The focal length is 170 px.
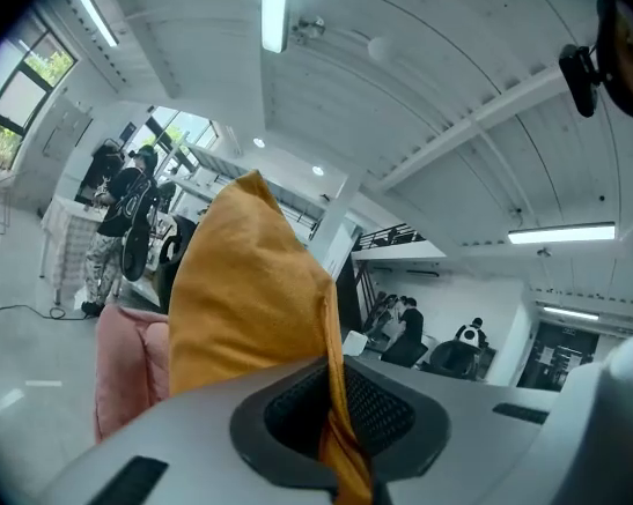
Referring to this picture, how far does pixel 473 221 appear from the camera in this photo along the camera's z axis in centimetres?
199.0

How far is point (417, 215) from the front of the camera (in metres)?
2.54

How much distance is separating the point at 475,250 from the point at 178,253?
12.163 ft

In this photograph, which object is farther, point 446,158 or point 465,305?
point 465,305

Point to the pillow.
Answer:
(238, 303)

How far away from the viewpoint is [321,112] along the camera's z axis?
179.6 centimetres

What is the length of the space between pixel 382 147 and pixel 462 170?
0.96m

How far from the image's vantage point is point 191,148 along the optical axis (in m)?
1.65

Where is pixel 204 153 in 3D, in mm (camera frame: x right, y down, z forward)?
(-1258, -1126, 1679)

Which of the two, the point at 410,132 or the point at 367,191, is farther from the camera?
the point at 367,191

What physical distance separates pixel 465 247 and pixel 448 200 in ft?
4.11

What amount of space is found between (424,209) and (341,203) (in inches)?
54.71

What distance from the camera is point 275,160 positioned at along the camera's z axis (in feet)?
20.93

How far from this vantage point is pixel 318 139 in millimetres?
2260

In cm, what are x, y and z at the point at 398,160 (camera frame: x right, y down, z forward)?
(99.0, -117.0, 191.3)

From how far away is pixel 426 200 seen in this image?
2.27 meters

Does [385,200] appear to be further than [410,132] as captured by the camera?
Yes

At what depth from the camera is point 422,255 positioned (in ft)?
11.67
